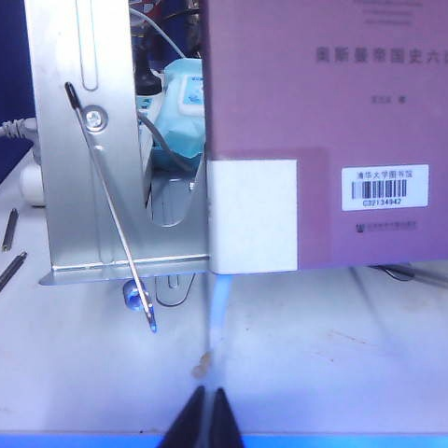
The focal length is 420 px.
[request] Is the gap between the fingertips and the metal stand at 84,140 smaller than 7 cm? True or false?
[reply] False.
